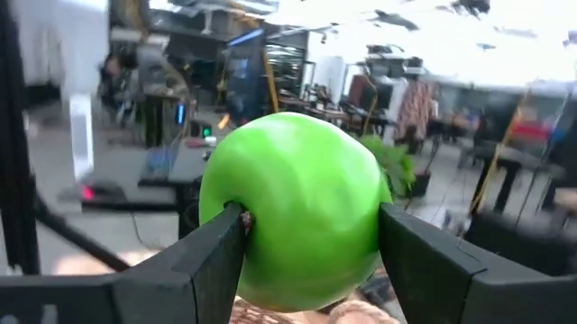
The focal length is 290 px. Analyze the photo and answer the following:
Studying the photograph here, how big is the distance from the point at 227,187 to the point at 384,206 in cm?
5.7

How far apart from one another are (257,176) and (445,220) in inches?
145.24

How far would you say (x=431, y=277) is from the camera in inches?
2.84

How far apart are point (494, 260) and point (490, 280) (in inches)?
0.42

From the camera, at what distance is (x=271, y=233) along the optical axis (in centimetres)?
9.6

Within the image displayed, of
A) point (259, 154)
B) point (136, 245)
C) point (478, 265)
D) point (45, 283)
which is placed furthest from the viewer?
point (136, 245)

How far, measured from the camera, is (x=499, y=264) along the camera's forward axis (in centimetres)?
6.2

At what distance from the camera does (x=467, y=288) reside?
0.196ft

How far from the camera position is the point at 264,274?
0.326 feet

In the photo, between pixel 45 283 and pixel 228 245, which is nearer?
pixel 45 283

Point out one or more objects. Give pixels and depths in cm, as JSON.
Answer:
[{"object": "green apple", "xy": [297, 209], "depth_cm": 9.5}]

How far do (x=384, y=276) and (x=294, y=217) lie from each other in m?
0.79

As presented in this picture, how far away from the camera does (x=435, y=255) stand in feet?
0.23

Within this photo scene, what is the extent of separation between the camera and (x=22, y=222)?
508 mm

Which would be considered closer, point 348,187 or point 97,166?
point 348,187

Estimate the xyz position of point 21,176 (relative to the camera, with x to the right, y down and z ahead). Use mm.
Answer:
(-448, 21, 487)

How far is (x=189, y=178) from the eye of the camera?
41.36 inches

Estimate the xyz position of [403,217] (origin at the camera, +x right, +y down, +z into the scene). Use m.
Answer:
(0.036, 0.016, 0.090)
